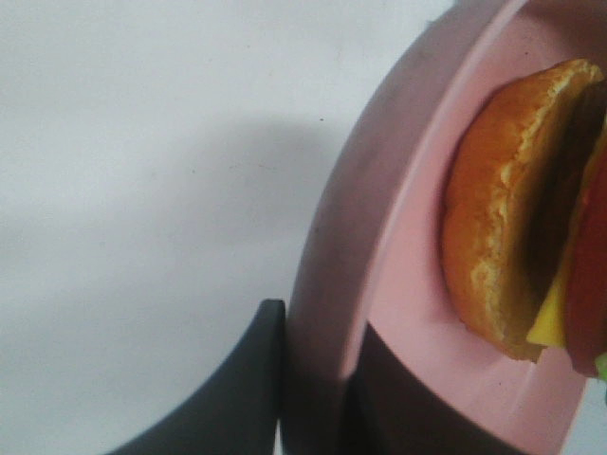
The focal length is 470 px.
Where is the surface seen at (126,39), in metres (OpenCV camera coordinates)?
(-0.092, -0.088, 0.247)

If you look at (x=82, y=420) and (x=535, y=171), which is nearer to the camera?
(x=535, y=171)

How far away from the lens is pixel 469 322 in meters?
0.146

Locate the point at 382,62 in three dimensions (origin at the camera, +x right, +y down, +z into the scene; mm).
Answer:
(62, -115, 371)

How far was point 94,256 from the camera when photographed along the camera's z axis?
25.8cm

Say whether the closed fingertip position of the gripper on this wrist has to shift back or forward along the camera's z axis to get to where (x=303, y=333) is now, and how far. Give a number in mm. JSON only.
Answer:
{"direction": "back", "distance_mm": 33}

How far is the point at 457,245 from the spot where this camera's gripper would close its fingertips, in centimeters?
5.2

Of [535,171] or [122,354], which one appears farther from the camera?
[122,354]

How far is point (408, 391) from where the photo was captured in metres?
0.077

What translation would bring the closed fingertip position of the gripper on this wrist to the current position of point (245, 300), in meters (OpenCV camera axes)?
(-0.041, 0.033, 0.211)

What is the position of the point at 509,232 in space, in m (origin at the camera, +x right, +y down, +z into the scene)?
(0.056, 0.006, 0.130)

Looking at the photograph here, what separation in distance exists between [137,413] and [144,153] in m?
0.160

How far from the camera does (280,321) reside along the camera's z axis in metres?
0.102

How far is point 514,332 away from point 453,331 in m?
0.024

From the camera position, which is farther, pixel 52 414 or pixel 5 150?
pixel 52 414

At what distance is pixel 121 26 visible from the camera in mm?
244

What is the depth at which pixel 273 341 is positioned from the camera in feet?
0.306

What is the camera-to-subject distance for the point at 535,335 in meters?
0.128

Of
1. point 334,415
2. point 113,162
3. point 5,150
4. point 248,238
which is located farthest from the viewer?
point 248,238

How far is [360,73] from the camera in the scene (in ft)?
1.176

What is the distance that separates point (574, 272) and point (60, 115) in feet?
0.748

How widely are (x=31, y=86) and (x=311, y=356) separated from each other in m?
0.208

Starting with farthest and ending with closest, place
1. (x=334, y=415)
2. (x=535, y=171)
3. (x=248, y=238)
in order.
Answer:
(x=248, y=238) → (x=535, y=171) → (x=334, y=415)

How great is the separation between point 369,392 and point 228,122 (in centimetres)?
24.0

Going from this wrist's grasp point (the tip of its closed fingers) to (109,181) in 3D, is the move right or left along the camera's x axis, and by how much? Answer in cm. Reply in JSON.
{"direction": "left", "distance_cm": 10.4}

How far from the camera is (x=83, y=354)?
26.5cm

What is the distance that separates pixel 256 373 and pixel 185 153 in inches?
8.53
